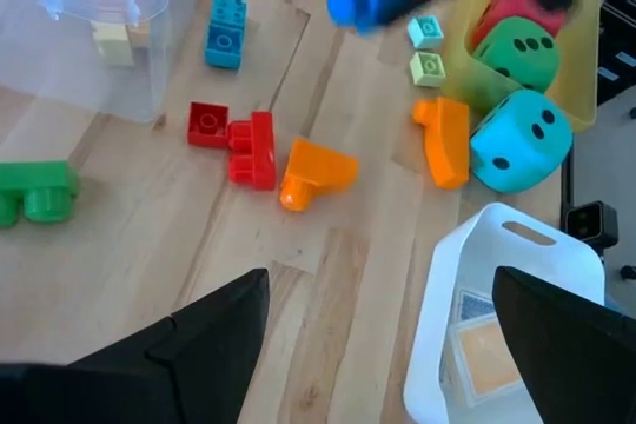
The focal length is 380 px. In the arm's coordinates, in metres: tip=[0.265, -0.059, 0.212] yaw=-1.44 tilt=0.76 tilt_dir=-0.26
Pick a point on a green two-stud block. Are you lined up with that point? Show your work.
Green two-stud block: at (22, 193)
Spot straight below the gripper: (269, 326)
Error right in the image ≈ -0.180 m
Error up in the image ≈ 0.084 m
Image right, in the arm's axes = (cos(yaw), sin(yaw)) = (cos(-1.44), sin(-1.44)) = (0.130, -0.991)
Image up, in the arm's axes = (-sin(yaw), cos(yaw)) = (0.991, 0.130)
Move = error right × image right + error up × image up = -0.180 × (0.130, -0.991) + 0.084 × (0.991, 0.130) = (0.060, 0.189) m
Goal = tip + move = (0.265, -0.059) + (0.060, 0.189) = (0.325, 0.130) m
Distance to move = √(0.060² + 0.189²) = 0.198 m
Lined up (within 0.02 m)? 0.198 ≥ 0.02, so no
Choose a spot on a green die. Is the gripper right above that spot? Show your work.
Green die: at (521, 58)
Spot straight below the gripper: (269, 326)
Error right in the image ≈ 0.237 m
Error up in the image ≈ 0.277 m
Image right, in the arm's axes = (cos(yaw), sin(yaw)) = (cos(-1.44), sin(-1.44)) = (0.130, -0.991)
Image up, in the arm's axes = (-sin(yaw), cos(yaw)) = (0.991, 0.130)
Move = error right × image right + error up × image up = 0.237 × (0.130, -0.991) + 0.277 × (0.991, 0.130) = (0.305, -0.199) m
Goal = tip + move = (0.265, -0.059) + (0.305, -0.199) = (0.570, -0.258) m
Distance to move = √(0.305² + (-0.199)²) = 0.364 m
Lined up (within 0.02 m)? 0.364 ≥ 0.02, so no
